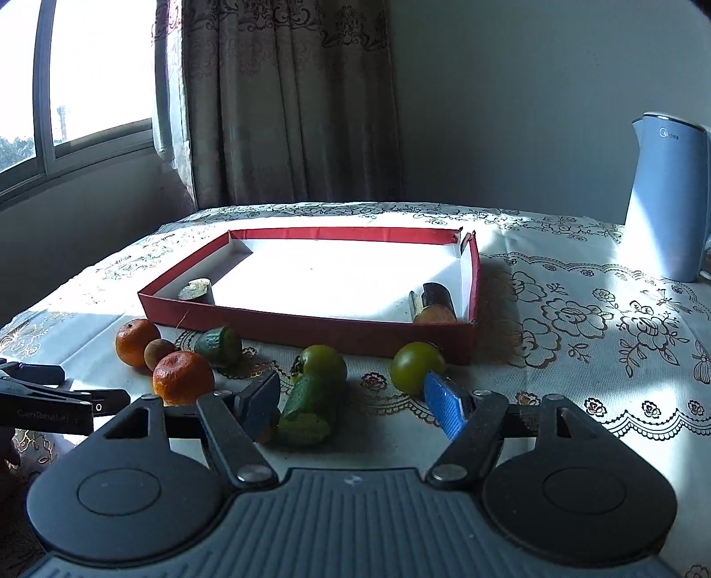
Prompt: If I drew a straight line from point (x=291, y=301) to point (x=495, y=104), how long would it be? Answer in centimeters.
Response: 111.7cm

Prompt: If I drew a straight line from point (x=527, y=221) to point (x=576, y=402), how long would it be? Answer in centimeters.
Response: 42.7cm

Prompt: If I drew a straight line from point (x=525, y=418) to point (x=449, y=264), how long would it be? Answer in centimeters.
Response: 30.3cm

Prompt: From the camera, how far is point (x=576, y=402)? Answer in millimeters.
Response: Around 179mm.

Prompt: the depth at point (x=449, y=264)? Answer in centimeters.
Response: It's about 36.8cm away.

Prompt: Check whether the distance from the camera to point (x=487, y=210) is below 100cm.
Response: Yes.

